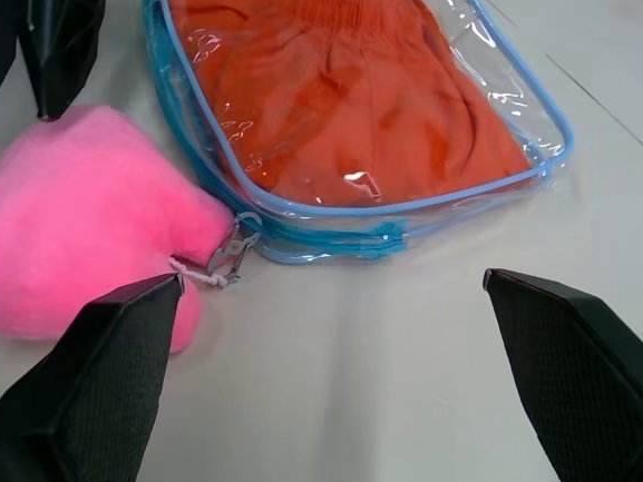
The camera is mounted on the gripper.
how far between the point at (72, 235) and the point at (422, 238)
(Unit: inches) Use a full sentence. The straight-line distance between the point at (72, 235) and the point at (422, 238) is 6.0 inches.
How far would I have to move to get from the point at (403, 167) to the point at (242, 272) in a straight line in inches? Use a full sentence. The distance separating the point at (403, 167) and the point at (242, 272) is roughly 3.7 inches.
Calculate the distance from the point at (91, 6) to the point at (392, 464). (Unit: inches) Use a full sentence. From the point at (91, 6) to the point at (392, 464) it is 7.9 inches.
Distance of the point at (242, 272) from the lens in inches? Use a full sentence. The camera sees the point at (242, 272) at a depth of 7.8 inches.
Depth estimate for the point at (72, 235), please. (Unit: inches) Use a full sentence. From the lens, the point at (72, 235) is about 5.5 inches away.
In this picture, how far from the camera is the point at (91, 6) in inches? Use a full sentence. The range from the camera to the point at (91, 6) is 6.1 inches.
